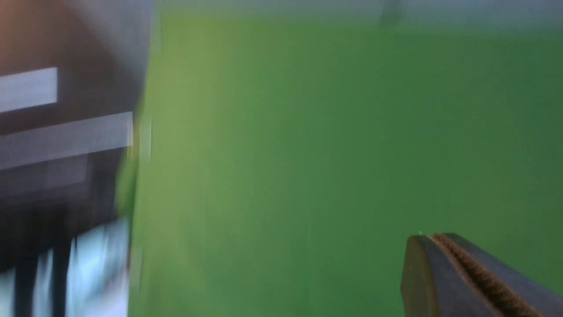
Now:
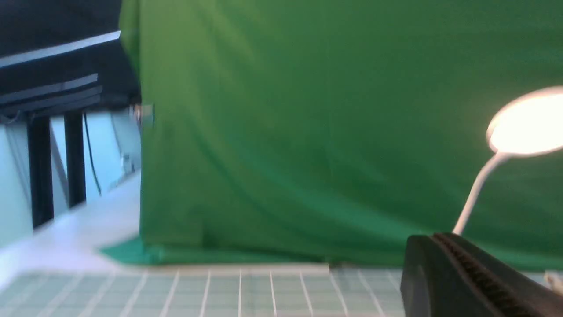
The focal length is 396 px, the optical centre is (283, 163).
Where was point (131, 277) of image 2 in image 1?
out of view
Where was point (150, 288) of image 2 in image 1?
out of view
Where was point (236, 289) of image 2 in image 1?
out of view
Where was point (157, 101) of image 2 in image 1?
[146, 281]
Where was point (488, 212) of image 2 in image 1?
out of view
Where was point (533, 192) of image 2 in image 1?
out of view
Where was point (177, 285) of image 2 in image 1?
out of view
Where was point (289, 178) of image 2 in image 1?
out of view
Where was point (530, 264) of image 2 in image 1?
out of view
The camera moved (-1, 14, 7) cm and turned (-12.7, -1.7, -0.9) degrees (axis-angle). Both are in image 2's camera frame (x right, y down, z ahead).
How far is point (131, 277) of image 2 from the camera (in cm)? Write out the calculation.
Match in image 1: out of view, so can't triangulate
Depth by eye: about 58.9 cm
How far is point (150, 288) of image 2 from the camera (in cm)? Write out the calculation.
Match in image 1: out of view, so can't triangulate
Depth by eye: about 56.0 cm
